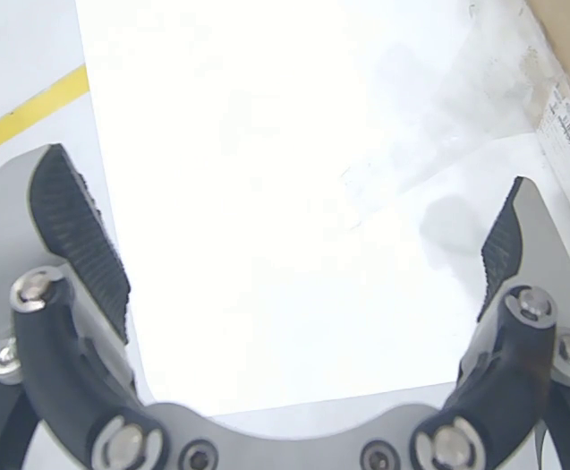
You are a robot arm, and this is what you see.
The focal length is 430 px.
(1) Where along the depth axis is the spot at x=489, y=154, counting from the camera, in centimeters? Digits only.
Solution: 32.0
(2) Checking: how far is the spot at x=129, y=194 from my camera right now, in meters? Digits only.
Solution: 0.472
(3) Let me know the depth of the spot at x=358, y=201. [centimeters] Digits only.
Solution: 36.8
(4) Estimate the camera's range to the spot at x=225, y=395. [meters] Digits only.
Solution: 0.437
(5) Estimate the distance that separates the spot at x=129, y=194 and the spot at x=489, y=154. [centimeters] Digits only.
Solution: 36.4
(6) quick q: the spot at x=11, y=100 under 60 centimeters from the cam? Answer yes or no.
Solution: No
